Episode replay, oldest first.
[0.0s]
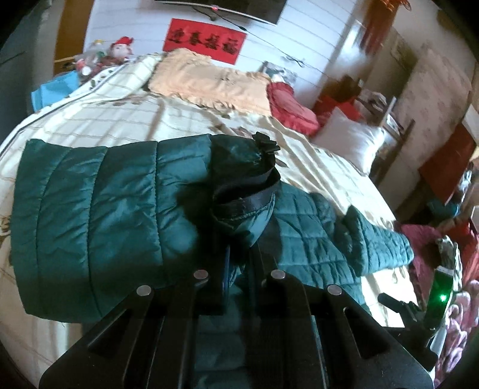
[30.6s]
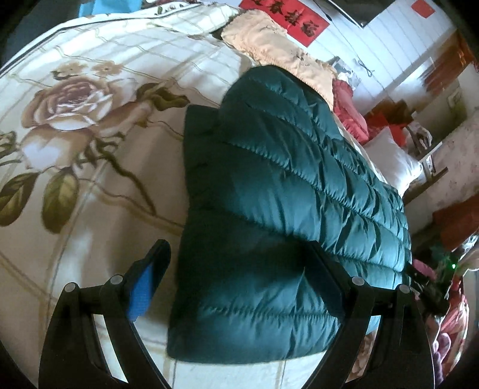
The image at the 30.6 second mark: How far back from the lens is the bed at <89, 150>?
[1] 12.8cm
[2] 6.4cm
1
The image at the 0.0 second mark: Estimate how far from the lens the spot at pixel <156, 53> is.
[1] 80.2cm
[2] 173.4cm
1
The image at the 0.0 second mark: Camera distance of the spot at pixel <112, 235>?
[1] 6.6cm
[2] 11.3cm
2
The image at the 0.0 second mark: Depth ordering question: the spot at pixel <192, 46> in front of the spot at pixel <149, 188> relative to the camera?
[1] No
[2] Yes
1
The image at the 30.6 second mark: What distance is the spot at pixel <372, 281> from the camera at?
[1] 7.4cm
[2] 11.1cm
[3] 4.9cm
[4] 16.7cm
2
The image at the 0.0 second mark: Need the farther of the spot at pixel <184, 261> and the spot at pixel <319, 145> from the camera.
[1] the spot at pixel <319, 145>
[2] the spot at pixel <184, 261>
1
